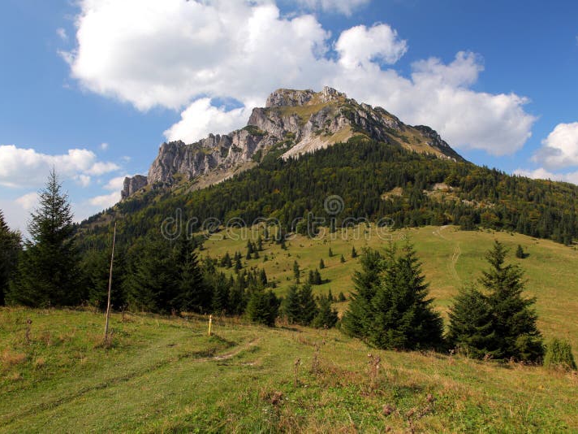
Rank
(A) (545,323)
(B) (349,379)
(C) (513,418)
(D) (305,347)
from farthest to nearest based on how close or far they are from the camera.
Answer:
(A) (545,323)
(D) (305,347)
(B) (349,379)
(C) (513,418)

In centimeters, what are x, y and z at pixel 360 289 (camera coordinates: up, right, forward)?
(-764, 747, 3148)

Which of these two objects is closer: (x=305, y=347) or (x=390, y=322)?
(x=305, y=347)

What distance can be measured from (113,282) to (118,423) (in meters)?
41.0

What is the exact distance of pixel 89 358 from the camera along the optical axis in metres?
15.2

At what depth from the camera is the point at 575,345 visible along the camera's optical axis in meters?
39.7

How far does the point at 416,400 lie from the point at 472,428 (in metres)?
2.15

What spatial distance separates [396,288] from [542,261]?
80.3 m

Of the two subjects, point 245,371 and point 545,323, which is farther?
point 545,323

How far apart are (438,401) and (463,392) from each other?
154cm

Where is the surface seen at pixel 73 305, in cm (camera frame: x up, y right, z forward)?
(-920, -2219, 3046)

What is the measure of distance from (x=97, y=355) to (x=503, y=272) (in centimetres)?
3026

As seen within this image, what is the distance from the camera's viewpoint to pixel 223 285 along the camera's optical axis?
65.6m

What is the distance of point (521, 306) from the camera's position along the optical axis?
2480cm

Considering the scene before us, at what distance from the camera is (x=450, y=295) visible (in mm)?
62321

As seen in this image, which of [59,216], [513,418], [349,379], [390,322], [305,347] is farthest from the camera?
[59,216]

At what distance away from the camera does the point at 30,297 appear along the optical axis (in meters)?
27.3

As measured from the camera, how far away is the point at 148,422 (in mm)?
8244

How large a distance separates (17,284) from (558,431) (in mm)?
42163

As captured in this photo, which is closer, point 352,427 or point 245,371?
point 352,427

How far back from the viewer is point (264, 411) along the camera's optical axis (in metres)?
8.75

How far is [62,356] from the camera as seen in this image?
1494cm

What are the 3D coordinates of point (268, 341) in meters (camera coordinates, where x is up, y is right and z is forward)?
(-9.11, -1.52, 21.83)
